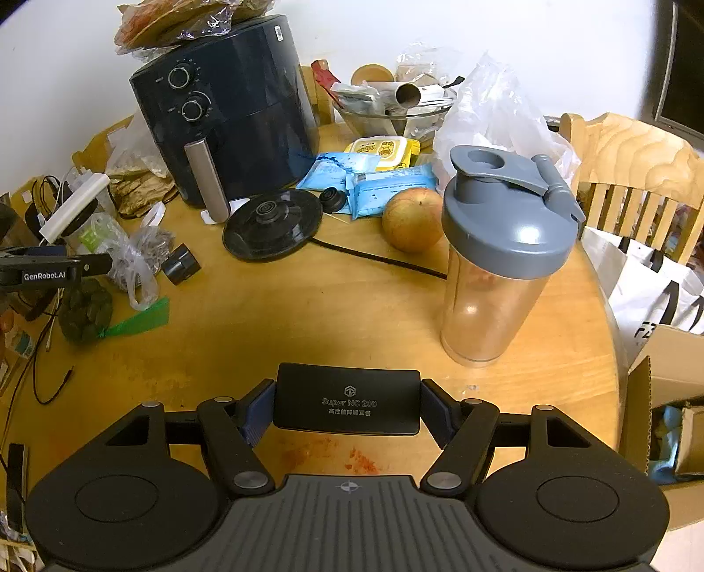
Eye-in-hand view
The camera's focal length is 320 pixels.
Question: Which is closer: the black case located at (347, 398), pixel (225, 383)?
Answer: the black case located at (347, 398)

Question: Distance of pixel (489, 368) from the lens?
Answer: 302mm

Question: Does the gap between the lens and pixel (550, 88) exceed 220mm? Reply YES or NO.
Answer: YES

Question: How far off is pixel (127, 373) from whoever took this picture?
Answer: 360mm

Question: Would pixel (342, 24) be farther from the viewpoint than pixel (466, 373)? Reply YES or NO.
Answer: YES

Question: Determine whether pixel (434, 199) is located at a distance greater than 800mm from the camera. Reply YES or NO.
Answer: NO

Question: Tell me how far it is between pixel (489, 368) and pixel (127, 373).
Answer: 434mm

